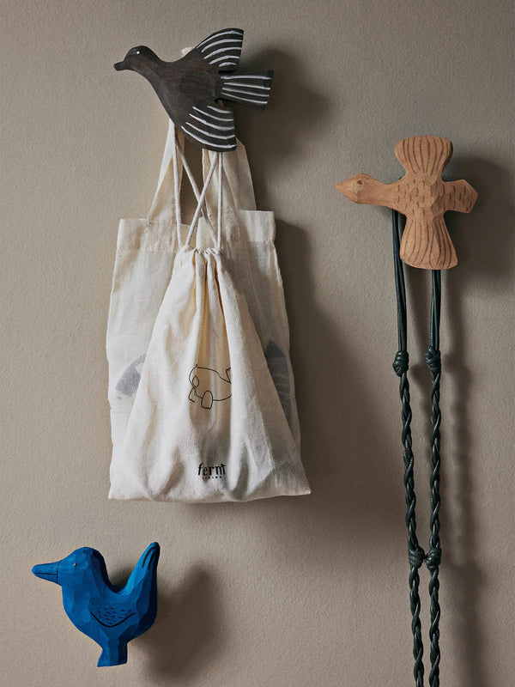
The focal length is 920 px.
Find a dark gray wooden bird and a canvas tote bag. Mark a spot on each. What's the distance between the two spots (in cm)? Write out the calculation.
Dark gray wooden bird: at (203, 87), depth ≈ 81.5 cm
Canvas tote bag: at (200, 347), depth ≈ 78.5 cm
Gap in the image plane ≈ 23.1 cm
Depth gap = 81.5 − 78.5 = 3.0 cm
Distance = √(gap in the image plane² + depth gap²) = √(23.1² + 3.0²) = 23.3 cm
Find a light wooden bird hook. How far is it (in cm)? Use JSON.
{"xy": [419, 199], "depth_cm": 84.1}
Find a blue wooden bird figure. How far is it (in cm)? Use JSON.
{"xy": [106, 598], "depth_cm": 79.8}
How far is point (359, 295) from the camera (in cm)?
87.8
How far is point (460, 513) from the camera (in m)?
0.879
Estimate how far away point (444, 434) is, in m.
0.882
